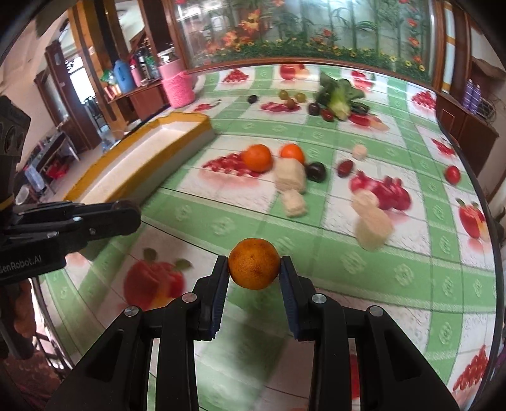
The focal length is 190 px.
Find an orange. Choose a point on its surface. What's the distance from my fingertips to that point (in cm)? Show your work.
Where the fingertips would meet: at (252, 264), depth ≈ 12.9 cm
Orange: at (253, 260), depth ≈ 10.5 cm
Ahead = object depth - fingertip depth = 10.5 - 12.9 = -2.4 cm
Right of the fingertips ≈ 0.0 cm
Down from the fingertips ≈ -0.9 cm
Distance = √(ahead² + right² + down²) = √((-2.4)² + 0.0² + (-0.9)²) = 2.6 cm
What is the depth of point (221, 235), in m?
0.195
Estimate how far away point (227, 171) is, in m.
0.256
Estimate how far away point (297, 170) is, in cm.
19.7
